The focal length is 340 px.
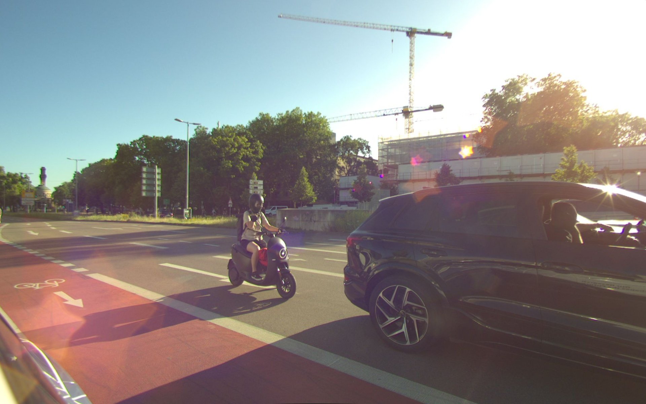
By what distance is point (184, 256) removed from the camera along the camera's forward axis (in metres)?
10.0

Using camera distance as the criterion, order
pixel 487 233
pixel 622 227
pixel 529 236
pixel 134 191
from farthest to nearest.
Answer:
pixel 134 191
pixel 622 227
pixel 487 233
pixel 529 236

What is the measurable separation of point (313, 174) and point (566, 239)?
77198mm

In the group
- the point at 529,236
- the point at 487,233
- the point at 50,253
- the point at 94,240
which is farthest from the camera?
the point at 94,240

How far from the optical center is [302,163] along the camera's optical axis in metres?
78.7

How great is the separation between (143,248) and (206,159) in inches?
2009

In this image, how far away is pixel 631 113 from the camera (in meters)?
54.8

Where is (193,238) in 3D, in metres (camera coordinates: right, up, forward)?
(-5.90, -1.73, 15.94)

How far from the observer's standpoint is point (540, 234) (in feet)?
8.72

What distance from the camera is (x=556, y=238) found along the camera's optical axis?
2.66 metres

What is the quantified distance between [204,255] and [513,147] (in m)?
52.9

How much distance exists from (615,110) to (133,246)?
70.3 metres

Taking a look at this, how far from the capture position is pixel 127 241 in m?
14.9

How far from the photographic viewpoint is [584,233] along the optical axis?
3.24 meters

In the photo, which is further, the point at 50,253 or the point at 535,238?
the point at 50,253

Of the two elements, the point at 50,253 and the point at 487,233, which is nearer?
the point at 487,233

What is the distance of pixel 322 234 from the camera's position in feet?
53.4

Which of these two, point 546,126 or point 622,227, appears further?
point 546,126

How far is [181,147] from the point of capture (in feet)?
253

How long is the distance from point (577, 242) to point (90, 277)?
8486mm

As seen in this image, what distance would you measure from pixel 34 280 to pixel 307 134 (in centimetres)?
7428

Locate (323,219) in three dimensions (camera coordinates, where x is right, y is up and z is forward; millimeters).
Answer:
(262, -901, 16682)

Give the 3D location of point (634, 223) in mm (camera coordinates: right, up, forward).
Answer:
(3123, -216, 3309)
